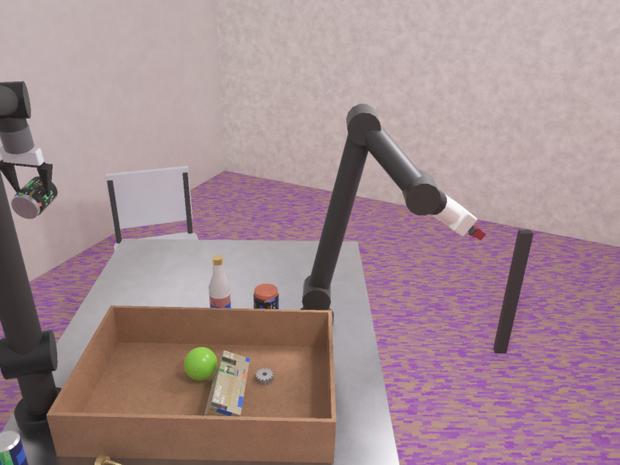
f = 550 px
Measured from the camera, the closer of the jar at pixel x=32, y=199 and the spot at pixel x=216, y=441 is the spot at pixel x=216, y=441.
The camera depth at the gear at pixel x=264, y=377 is 141 centimeters.
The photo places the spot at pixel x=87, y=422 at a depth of 115 centimeters.
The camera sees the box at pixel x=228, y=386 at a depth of 128 centimeters.
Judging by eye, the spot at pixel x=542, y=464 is 229 centimeters from the camera.
